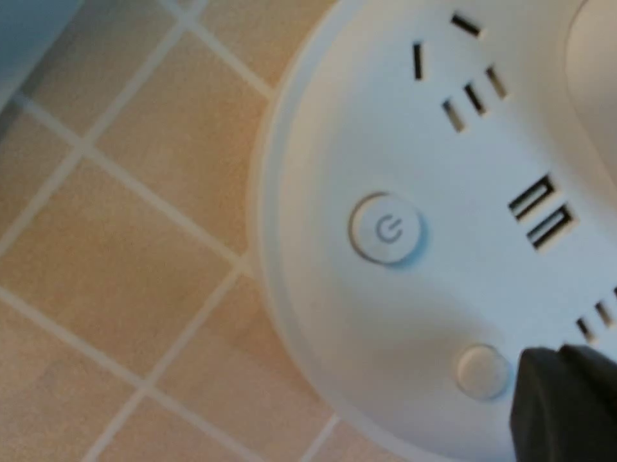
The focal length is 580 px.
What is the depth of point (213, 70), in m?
0.14
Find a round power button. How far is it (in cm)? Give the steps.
Position in the image: (384, 226)
Opposite edges: (353, 213), (417, 245)
Size in the image = √((417 − 353)² + (245 − 213)²) = 72 px
Physical size ≈ 1.6 cm
Distance = focal length × physical size ÷ size in the image = 580 × 1.6 ÷ 72 = 12.9 cm
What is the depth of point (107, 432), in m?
0.15
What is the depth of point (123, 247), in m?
0.14
